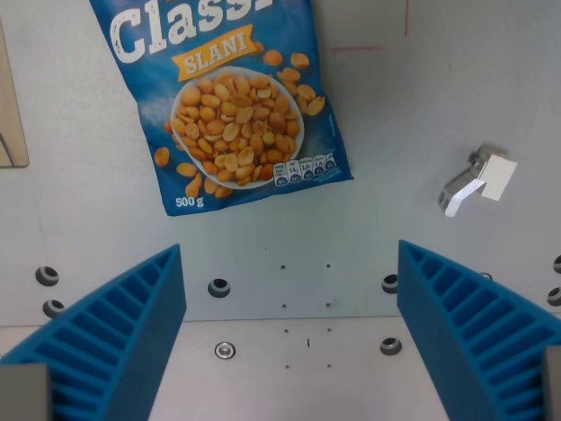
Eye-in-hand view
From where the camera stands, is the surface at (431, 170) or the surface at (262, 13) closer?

The surface at (262, 13)

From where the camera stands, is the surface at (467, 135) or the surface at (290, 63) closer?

The surface at (290, 63)

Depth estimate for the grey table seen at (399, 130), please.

About 38.5 cm

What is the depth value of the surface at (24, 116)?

About 38.7 cm

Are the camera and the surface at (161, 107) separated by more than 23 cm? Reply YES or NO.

YES

